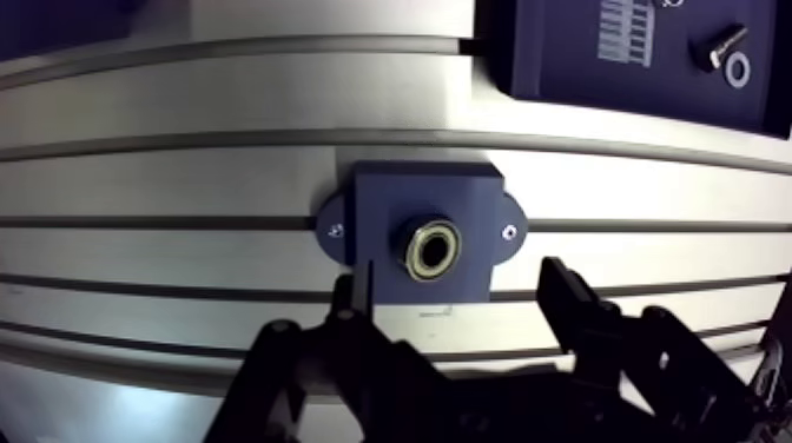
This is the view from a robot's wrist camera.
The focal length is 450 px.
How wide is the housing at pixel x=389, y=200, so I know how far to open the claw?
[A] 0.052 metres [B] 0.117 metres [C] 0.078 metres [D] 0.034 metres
C
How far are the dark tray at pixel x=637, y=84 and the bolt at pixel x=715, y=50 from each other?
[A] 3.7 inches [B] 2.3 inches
B
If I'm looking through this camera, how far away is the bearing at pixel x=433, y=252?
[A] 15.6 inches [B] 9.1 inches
B
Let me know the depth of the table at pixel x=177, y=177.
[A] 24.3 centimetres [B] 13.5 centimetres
A
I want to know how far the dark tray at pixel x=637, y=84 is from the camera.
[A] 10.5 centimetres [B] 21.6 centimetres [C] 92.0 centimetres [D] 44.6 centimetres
B
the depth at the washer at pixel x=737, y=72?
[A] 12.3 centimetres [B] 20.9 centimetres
B
